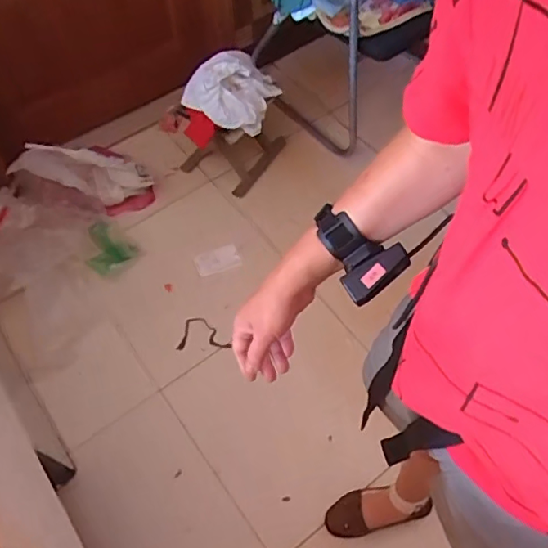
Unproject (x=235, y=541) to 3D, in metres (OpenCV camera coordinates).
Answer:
(-0.087, 0.599, 1.208)

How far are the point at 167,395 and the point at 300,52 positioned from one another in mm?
1223

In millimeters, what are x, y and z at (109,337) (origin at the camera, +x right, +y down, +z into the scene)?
(-422, 162, 1381)

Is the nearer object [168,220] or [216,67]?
[216,67]

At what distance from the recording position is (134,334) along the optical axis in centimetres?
140.3

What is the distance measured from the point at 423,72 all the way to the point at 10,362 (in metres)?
1.24

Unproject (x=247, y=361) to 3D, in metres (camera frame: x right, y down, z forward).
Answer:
(-0.029, 0.096, 0.593)

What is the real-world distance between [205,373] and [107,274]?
14.79 inches

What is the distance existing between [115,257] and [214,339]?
0.35m

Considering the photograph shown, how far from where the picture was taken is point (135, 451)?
1297 millimetres

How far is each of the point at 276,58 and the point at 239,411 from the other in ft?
3.90

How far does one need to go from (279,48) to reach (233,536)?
1477 millimetres

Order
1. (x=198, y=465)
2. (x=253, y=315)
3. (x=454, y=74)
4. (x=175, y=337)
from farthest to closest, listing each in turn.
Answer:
(x=175, y=337), (x=198, y=465), (x=253, y=315), (x=454, y=74)

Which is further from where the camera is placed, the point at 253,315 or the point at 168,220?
the point at 168,220

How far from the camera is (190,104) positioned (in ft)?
4.53

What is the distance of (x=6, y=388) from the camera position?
117.8cm

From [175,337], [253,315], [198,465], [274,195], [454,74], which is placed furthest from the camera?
[274,195]

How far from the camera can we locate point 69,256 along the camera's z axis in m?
1.42

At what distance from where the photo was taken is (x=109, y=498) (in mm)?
1227

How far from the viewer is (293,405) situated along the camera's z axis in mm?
1389

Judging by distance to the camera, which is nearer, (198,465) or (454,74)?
(454,74)

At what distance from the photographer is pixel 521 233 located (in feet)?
0.85

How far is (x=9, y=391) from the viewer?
46.77 inches
